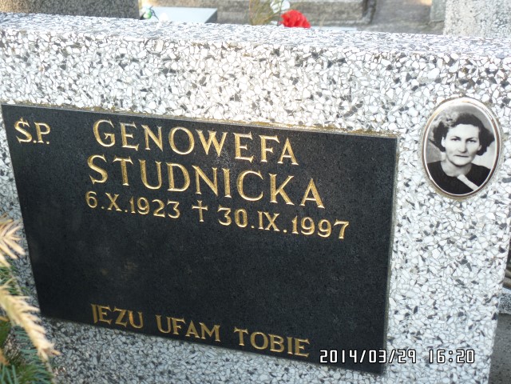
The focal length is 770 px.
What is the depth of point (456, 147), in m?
0.98
